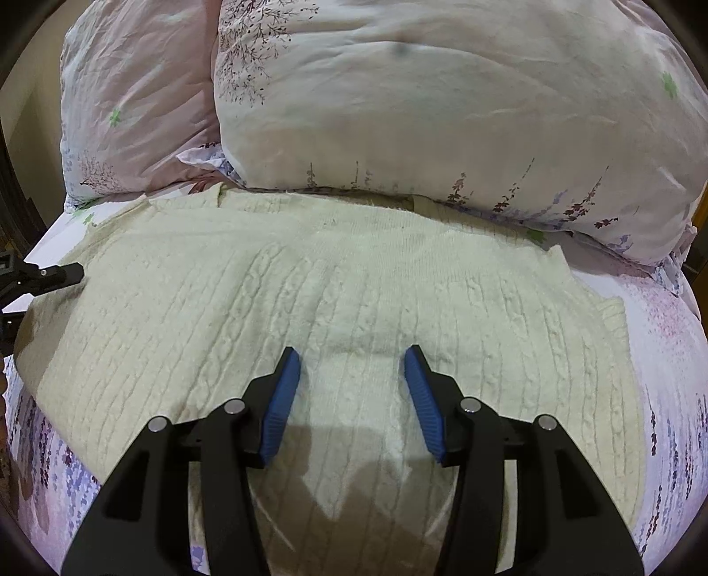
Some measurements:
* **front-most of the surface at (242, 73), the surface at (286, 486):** the surface at (286, 486)
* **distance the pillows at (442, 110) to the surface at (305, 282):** 130 millimeters
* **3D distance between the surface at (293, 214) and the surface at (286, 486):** 176 millimeters
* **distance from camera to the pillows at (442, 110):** 130 millimeters
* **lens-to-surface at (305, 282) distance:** 144 millimeters
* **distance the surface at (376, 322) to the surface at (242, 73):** 208 millimeters
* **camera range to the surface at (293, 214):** 197 millimeters
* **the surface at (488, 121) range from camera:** 125 millimeters
